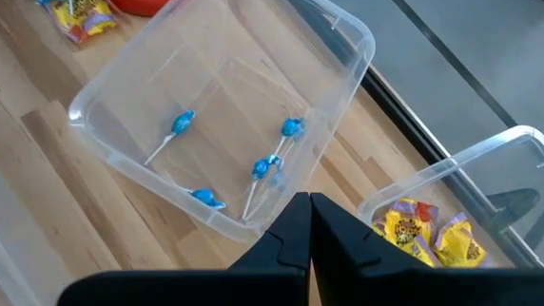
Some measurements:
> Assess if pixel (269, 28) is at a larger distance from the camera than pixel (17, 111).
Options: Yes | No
Yes
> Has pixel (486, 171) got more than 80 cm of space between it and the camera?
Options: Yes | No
No
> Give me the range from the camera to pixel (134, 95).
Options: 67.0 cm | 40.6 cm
40.6 cm
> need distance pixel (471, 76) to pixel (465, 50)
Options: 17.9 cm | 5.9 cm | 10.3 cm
17.9 cm
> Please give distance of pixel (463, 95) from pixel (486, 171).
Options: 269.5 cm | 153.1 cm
153.1 cm
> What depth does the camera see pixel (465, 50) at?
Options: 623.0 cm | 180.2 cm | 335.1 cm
180.2 cm
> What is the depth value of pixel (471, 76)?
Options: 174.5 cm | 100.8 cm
174.5 cm
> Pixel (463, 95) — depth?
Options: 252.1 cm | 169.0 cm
169.0 cm
